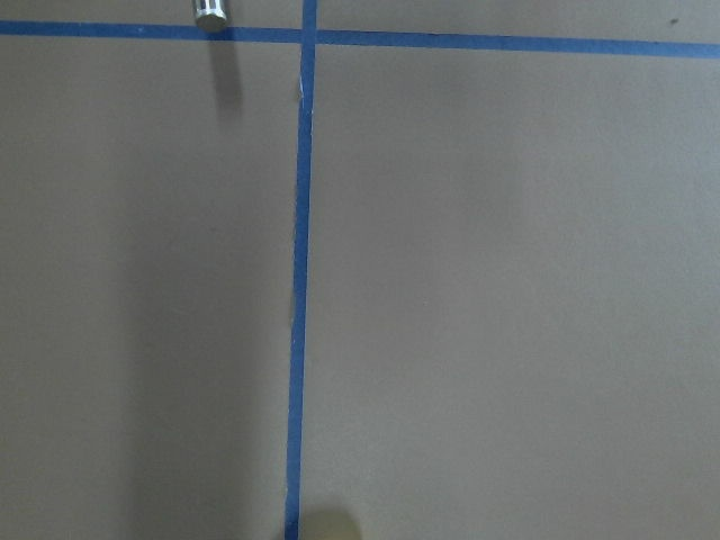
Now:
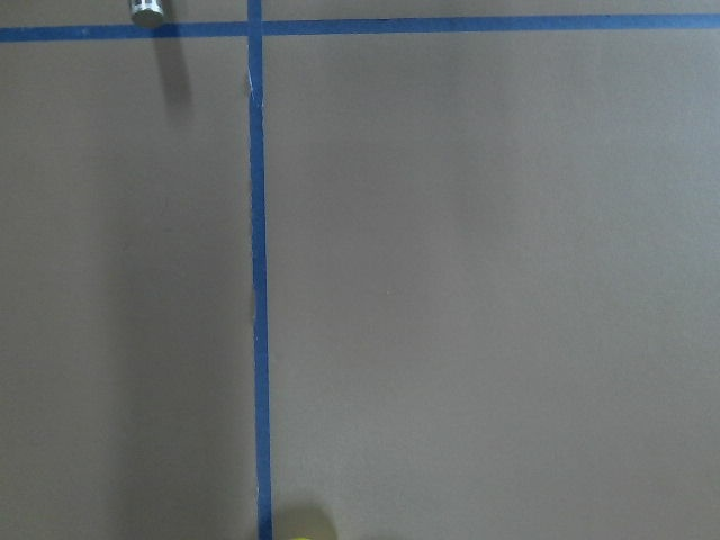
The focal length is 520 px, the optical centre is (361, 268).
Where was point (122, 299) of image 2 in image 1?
[163, 295]
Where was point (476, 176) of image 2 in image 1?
[518, 192]
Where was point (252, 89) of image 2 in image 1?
[302, 95]
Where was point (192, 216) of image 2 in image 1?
[237, 217]
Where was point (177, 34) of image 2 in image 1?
[232, 37]
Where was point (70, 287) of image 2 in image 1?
[113, 280]
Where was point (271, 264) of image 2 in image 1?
[312, 269]
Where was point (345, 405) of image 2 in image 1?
[377, 411]
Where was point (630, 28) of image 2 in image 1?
[676, 56]
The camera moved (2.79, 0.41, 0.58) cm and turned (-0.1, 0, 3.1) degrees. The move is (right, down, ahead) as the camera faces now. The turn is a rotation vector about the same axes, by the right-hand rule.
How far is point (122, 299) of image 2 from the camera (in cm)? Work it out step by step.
In image 1: (163, 295)
Lens distortion: small
Without the rotation = (163, 295) rotated by (0.1, 0, -3.1) degrees = (165, 305)
Parallax in x = 165 − 122 = 43 px
Pixels from centre = 165 − 361 = -196 px
Depth = (focal length × move right − pixels from centre × move ahead) ÷ parallax = (520 × 2.79 − (-196) × 0.58) ÷ 43 = (1450.8 − (-113.68)) ÷ 43 = 1564.48 ÷ 43 = 36.4 cm
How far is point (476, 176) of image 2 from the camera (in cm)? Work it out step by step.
In image 1: (518, 192)
Lens distortion: small
Without the rotation = (518, 192) rotated by (0.1, 0, -3.1) degrees = (514, 183)
Parallax in x = 514 − 476 = 38 px
Pixels from centre = 514 − 361 = 153 px
Depth = (focal length × move right − pixels from centre × move ahead) ÷ parallax = (520 × 2.79 − 153 × 0.58) ÷ 38 = (1450.8 − 88.74) ÷ 38 = 1362.06 ÷ 38 = 35.8 cm
